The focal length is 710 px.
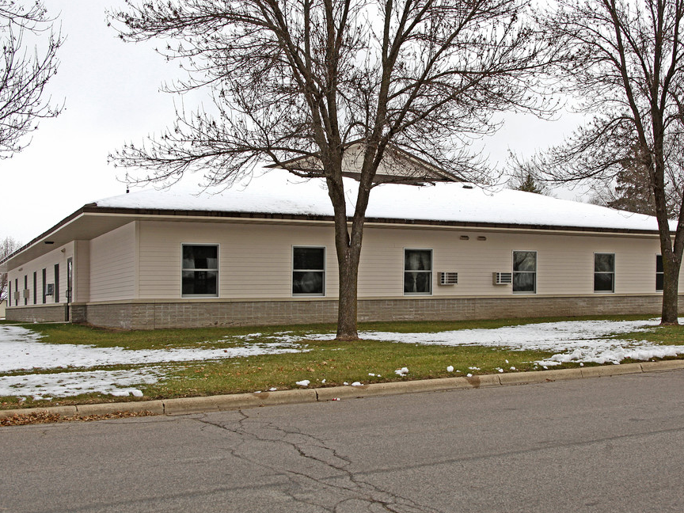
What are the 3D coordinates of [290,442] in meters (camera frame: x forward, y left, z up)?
(7.03, 0.50, -1.83)

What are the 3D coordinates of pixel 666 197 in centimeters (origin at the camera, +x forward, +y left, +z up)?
(2235, -1025, 186)

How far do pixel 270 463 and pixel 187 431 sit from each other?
1.78 meters

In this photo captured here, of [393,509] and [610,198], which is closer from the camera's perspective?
[393,509]

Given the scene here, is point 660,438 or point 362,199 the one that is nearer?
point 660,438

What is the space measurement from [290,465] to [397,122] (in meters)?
10.9

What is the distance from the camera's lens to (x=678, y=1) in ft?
64.2

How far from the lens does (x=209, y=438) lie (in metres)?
7.21

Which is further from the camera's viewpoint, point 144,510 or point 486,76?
point 486,76

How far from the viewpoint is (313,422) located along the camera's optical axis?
26.5 feet

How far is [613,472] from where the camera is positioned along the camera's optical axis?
5.73 meters

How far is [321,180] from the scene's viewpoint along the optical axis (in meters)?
28.3

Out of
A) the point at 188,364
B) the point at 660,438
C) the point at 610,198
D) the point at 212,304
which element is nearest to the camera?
the point at 660,438

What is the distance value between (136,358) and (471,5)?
404 inches

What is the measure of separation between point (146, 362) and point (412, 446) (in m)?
7.15

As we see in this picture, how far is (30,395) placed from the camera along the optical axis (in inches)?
358

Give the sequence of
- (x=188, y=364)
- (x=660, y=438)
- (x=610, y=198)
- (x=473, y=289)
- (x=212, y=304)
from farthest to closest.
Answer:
(x=610, y=198) > (x=473, y=289) > (x=212, y=304) > (x=188, y=364) > (x=660, y=438)

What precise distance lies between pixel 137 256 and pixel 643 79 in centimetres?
1548

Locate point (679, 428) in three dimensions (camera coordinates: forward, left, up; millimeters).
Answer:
(7405, -3528, -1799)

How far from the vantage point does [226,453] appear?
21.5ft

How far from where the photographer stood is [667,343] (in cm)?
1540

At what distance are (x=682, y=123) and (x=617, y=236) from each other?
760 cm

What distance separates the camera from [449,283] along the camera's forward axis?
24.5 meters
